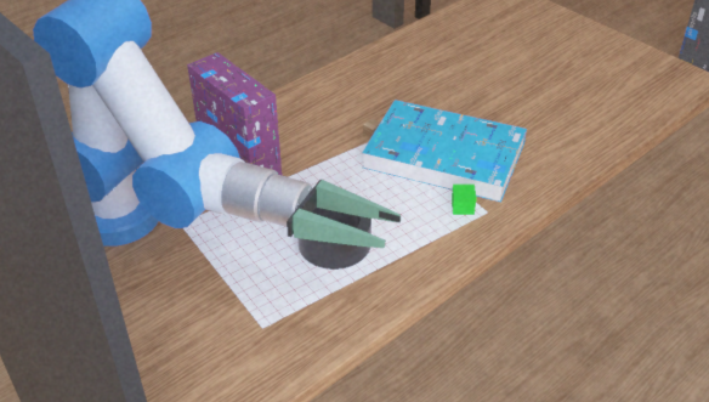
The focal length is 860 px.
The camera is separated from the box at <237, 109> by 1.24 metres.
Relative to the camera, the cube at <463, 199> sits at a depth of 1.32 metres.
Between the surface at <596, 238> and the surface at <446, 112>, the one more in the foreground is the surface at <446, 112>.
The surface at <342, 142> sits 1.48 metres from the camera.
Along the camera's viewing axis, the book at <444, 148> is 1.42 metres out.
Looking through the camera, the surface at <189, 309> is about 1.20 metres away.
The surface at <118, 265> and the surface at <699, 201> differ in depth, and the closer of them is the surface at <118, 265>.
